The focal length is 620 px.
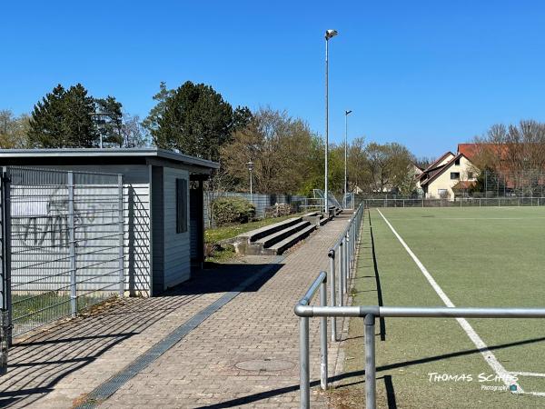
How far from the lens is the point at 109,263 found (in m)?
10.9

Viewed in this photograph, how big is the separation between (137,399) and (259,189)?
54.3m

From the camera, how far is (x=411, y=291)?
11695 millimetres

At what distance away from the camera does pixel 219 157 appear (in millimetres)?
66812

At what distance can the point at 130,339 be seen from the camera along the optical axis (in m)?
7.71

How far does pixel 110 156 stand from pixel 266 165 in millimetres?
48848

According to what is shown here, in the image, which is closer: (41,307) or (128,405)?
(128,405)

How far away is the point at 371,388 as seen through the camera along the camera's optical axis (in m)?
3.72

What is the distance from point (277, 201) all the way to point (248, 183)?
10.2m

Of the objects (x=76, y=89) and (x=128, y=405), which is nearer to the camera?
(x=128, y=405)

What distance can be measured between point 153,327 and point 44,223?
3.70 metres

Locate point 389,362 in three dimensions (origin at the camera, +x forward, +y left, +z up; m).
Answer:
(6.49, -1.23, -1.66)

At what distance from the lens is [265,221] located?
3691 centimetres

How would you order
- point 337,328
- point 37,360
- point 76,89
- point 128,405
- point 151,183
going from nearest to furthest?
point 128,405 < point 37,360 < point 337,328 < point 151,183 < point 76,89

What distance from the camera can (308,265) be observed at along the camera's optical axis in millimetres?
16109

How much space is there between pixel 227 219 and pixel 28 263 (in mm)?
25044

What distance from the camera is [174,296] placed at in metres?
11.1

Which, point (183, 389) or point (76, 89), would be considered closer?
point (183, 389)

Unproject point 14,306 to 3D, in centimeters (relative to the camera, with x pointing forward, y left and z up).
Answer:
(980, 409, -162)

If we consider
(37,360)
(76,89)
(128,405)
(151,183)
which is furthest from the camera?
(76,89)

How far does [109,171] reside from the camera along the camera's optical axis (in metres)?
11.1

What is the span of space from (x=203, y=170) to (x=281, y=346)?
7.70 m

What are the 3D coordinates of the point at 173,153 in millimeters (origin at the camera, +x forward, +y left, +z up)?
(11391, 1818, 947)
